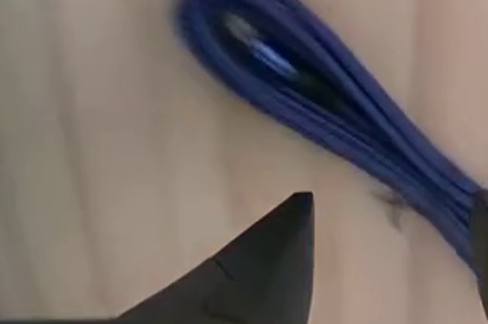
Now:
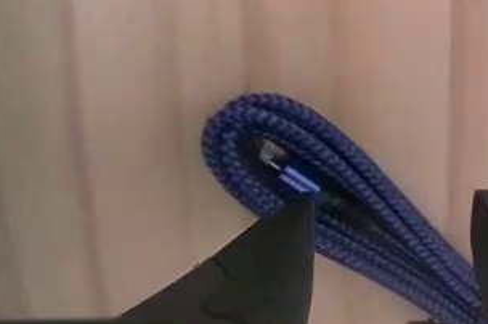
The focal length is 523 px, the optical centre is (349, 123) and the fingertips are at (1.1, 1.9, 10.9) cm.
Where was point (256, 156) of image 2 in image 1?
[228, 30]
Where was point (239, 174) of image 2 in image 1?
[215, 51]
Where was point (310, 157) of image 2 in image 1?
[285, 39]
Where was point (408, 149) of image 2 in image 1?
[374, 35]
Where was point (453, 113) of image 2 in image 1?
[418, 1]
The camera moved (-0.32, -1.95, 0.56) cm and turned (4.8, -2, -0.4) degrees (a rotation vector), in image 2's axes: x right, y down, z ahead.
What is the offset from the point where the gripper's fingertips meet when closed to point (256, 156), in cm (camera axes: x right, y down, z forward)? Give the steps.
In image 1: (228, 30)
Lens distortion: small
With the camera's turn undone = (228, 30) rotated by (-4.8, 2, 0.4) degrees = (249, 74)
Shift in y = 74 - 156 = -82 px
Pixels from centre = 74 - 123 = -49 px
Depth = (focal length * move down - pixels from centre * move ahead) / shift = (523 * (-1.95) - (-49) * 0.56) / (-82) = (-1019.85 - (-27.44)) / (-82) = -992.41 / (-82) = 12.1 cm
Right of the camera = (x - centre x) * depth / focal length = (256 - 349) * 12.1 / 523 = -2.2 cm
Down from the camera = (y - centre y) * depth / focal length = (156 - 123) * 12.1 / 523 = 0.8 cm
Offset = (right, down, depth) - fingertips = (-2.2, 0.8, 12.1) - (1.1, 1.9, 10.9) = (-3.3, -1.1, 1.2) cm
Would the fingertips close on that exact spot? maybe
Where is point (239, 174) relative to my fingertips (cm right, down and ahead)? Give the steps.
In image 1: (215, 51)
Lens distortion: small
With the camera's turn undone = (215, 51) rotated by (-4.8, 2, 0.4) degrees = (236, 95)
Shift in y = 95 - 174 = -79 px
Pixels from centre = 95 - 123 = -28 px
Depth = (focal length * move down - pixels from centre * move ahead) / shift = (523 * (-1.95) - (-28) * 0.56) / (-79) = (-1019.85 - (-15.68)) / (-79) = -1004.17 / (-79) = 12.7 cm
Right of the camera = (x - centre x) * depth / focal length = (239 - 349) * 12.7 / 523 = -2.7 cm
Down from the camera = (y - centre y) * depth / focal length = (174 - 123) * 12.7 / 523 = 1.2 cm
Offset = (right, down, depth) - fingertips = (-2.7, 1.2, 12.7) - (1.1, 1.9, 10.9) = (-3.8, -0.7, 1.8) cm
Would the fingertips close on that exact spot? no
